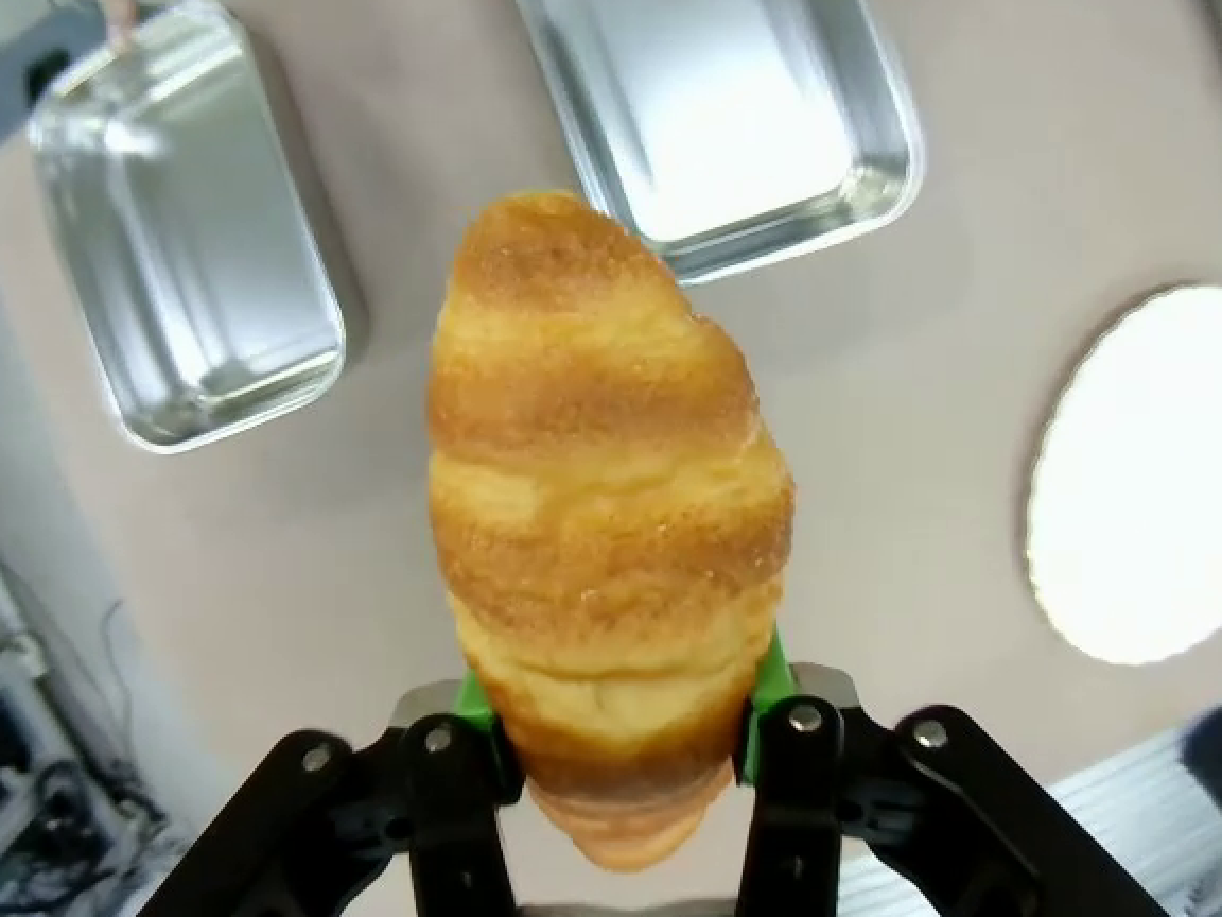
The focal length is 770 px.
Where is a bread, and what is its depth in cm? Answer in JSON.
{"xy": [605, 521], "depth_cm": 10.3}
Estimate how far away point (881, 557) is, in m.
0.370
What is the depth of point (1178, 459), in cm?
33.3
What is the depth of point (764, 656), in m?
0.119
